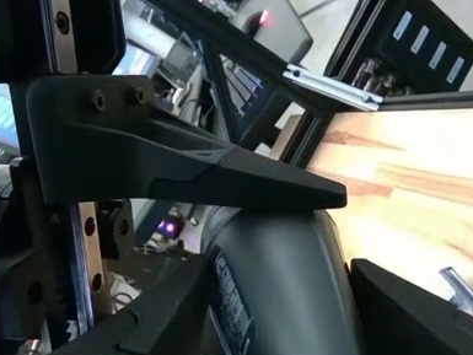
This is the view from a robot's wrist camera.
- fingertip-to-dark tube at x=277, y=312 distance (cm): 2.9
